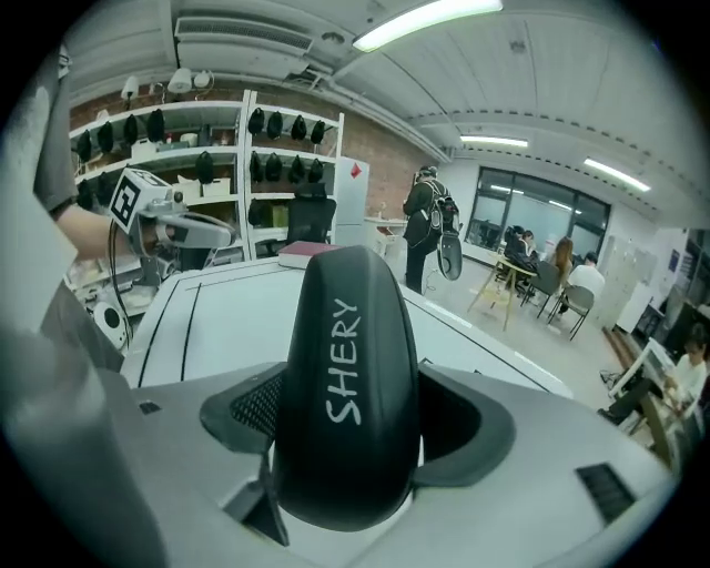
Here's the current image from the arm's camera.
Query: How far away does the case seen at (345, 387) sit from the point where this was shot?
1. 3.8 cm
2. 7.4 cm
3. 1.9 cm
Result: 2. 7.4 cm
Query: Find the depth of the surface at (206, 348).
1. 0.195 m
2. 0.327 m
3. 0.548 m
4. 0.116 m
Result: 1. 0.195 m
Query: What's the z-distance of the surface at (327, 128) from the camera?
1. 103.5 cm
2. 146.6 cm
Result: 2. 146.6 cm
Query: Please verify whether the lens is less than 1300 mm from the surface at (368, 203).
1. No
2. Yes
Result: 1. No
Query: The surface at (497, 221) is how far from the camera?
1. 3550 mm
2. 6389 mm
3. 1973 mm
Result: 1. 3550 mm
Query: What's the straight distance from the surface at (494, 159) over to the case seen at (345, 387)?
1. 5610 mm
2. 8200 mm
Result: 1. 5610 mm
